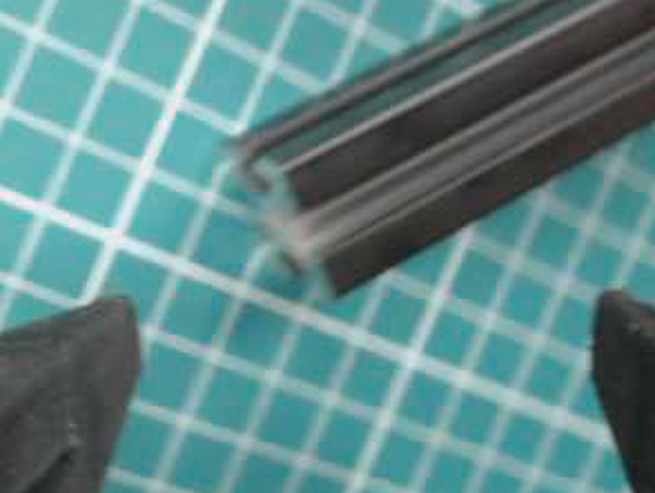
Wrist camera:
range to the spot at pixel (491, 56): 19 cm
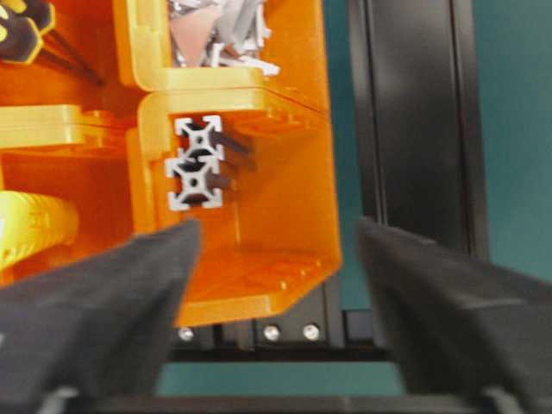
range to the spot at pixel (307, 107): 33 cm
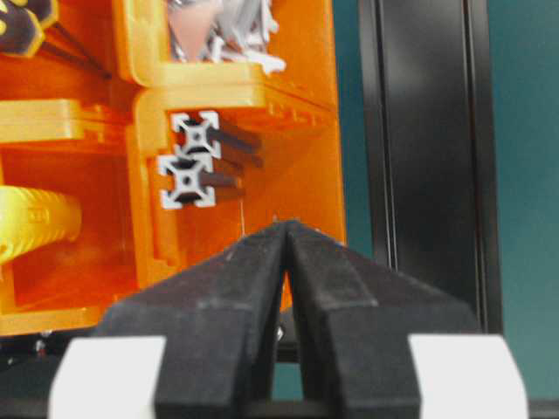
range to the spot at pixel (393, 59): 38 cm
